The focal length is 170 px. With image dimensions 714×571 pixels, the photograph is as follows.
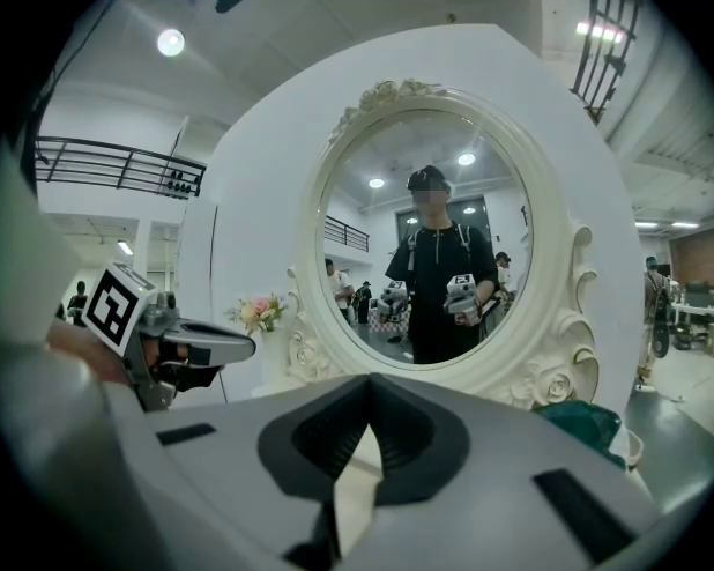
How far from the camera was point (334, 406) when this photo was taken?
0.066m

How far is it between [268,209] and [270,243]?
122 mm

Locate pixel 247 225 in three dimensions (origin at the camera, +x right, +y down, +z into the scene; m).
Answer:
(-0.407, -0.221, 0.576)

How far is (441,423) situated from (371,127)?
1.787 ft

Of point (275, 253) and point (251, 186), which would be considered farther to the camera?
point (251, 186)

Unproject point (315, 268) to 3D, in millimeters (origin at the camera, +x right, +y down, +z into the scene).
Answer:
(-105, -43, 437)

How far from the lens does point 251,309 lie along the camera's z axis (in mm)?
419

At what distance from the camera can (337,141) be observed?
374 mm

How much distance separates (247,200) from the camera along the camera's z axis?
587mm

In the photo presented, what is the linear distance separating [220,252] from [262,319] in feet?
1.669

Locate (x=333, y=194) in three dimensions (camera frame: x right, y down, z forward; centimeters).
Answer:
(-6.6, -24.7, 44.4)

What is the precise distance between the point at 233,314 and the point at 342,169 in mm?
506

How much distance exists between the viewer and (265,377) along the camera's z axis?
1.666 feet

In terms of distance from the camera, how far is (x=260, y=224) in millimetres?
537

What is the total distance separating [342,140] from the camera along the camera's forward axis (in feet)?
1.228

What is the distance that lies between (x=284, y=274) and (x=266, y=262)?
10.3cm

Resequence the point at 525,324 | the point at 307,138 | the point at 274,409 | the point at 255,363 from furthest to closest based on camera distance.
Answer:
the point at 255,363, the point at 307,138, the point at 525,324, the point at 274,409

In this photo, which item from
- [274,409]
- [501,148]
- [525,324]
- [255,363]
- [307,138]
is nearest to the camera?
[274,409]

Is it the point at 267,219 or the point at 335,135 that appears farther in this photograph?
the point at 267,219

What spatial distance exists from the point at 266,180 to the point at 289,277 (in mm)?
390

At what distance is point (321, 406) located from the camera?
61 millimetres

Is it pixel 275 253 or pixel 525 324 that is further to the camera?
pixel 275 253

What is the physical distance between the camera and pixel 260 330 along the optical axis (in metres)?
0.473
